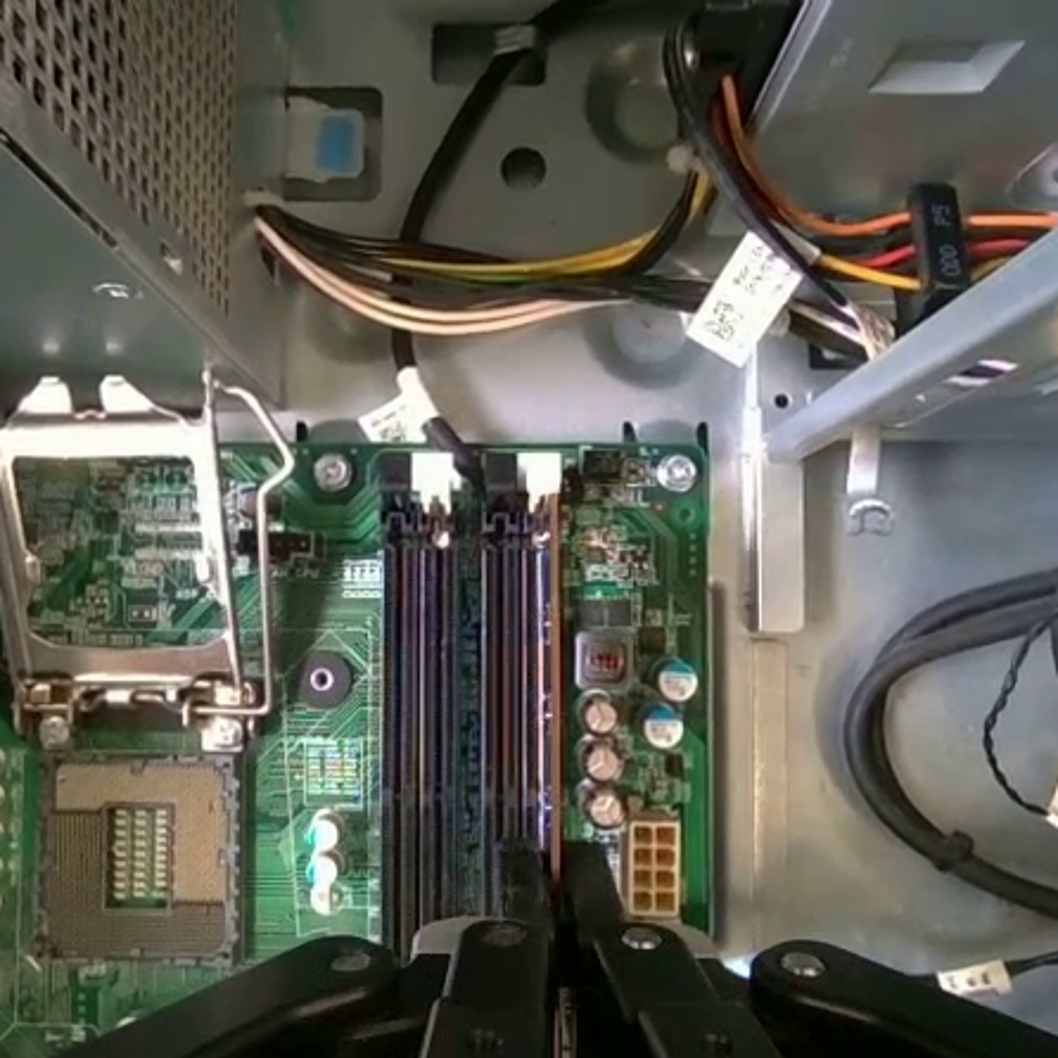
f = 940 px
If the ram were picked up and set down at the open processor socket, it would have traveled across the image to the left.
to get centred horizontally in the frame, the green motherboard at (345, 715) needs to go right.
